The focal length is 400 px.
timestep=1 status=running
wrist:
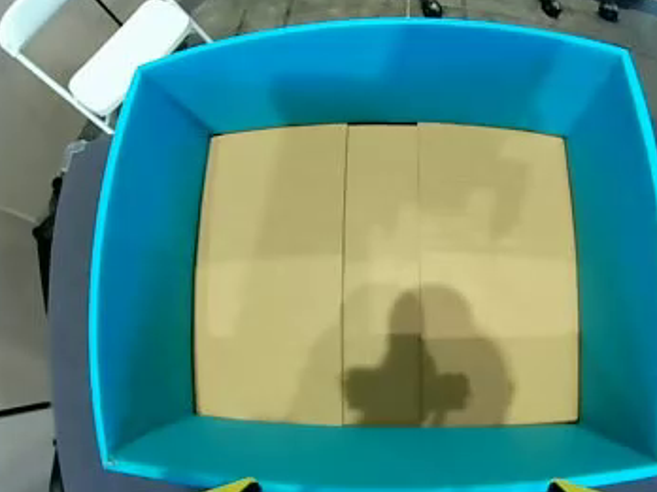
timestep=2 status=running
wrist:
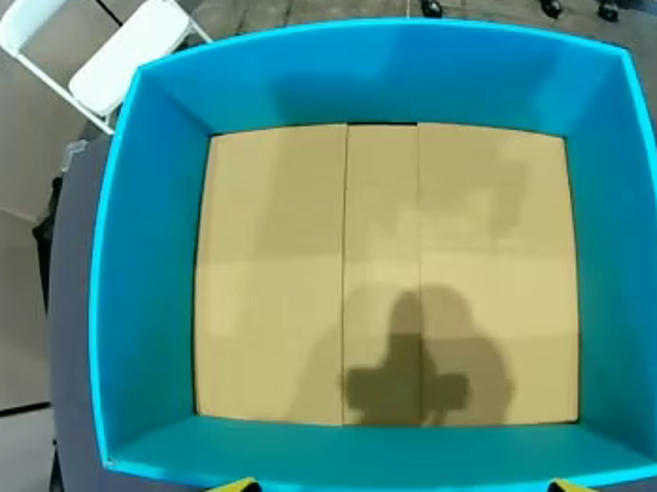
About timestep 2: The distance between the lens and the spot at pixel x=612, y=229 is 25 cm.
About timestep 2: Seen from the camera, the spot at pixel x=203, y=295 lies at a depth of 37 cm.
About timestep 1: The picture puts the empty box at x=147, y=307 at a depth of 30 cm.
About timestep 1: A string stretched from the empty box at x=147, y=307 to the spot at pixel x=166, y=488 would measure 20 cm.
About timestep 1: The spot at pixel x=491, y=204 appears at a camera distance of 34 cm.
